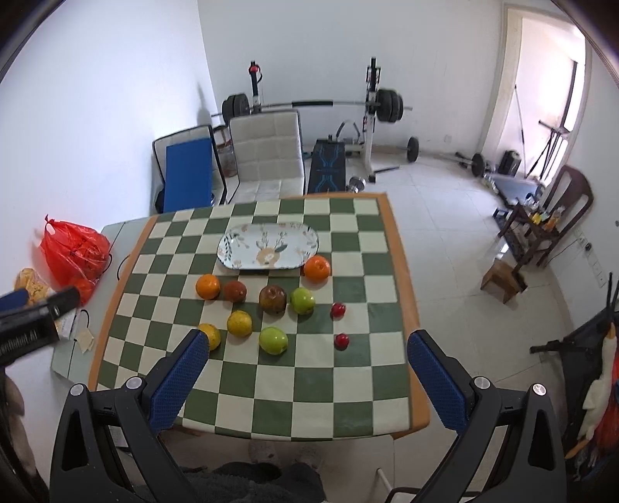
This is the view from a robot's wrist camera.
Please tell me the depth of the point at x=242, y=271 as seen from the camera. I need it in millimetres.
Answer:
624
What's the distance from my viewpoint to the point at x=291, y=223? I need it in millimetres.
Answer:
696
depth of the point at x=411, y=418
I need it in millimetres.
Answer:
385
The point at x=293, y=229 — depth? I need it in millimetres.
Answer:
671
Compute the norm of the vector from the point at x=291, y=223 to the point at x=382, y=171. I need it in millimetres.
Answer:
1776
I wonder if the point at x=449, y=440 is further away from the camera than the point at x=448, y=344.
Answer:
No
